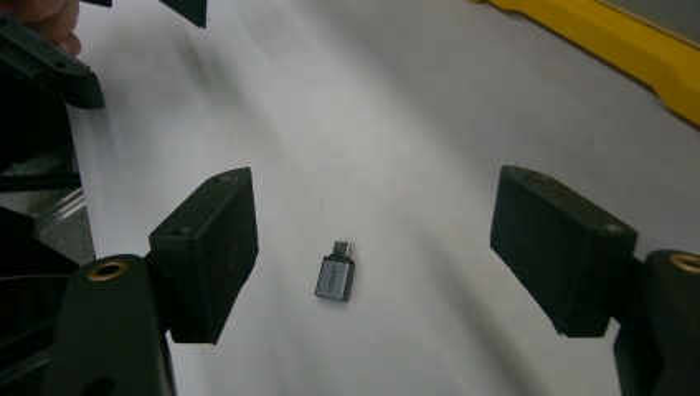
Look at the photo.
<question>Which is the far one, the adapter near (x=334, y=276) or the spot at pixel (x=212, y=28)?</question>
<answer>The spot at pixel (x=212, y=28)</answer>
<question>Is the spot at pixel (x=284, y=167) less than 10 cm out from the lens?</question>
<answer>No</answer>
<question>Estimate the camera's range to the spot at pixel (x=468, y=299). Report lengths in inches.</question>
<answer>5.7 in</answer>
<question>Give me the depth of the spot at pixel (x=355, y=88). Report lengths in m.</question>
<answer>0.212 m</answer>
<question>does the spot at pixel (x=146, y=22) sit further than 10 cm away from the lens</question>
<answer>Yes</answer>
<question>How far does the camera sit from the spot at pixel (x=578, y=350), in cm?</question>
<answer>12.7 cm</answer>
